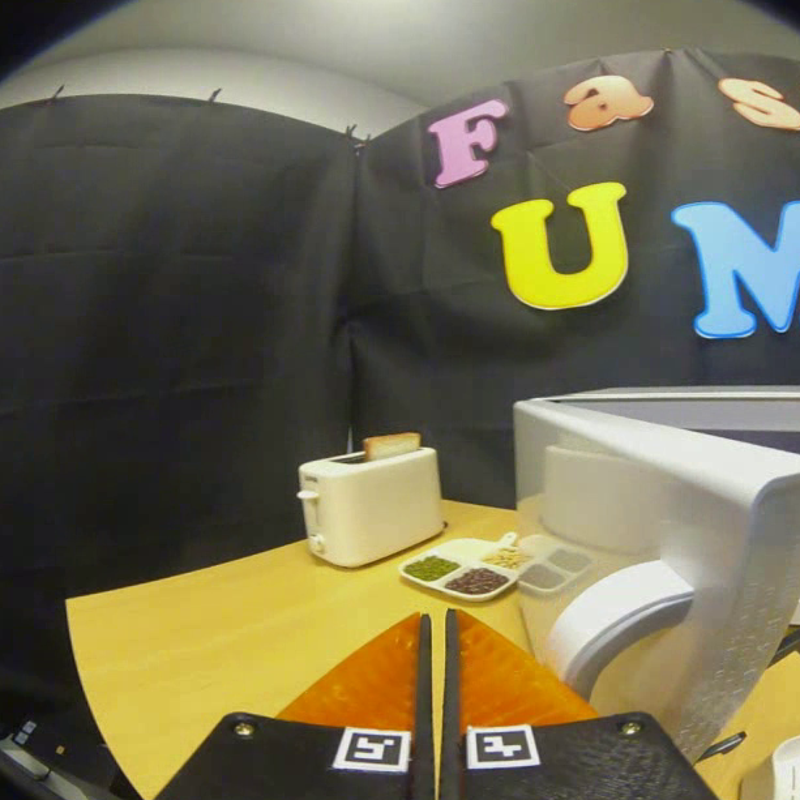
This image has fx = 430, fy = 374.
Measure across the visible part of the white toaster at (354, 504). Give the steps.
Actual size ≈ 21.2 cm
Edge pixels: (305, 515), (440, 486)
Size in the image = √((440 − 305)² + (515 − 486)²) = 138 px
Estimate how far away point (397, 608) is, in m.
0.446
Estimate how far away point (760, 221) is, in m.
0.489
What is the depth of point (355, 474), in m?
0.563
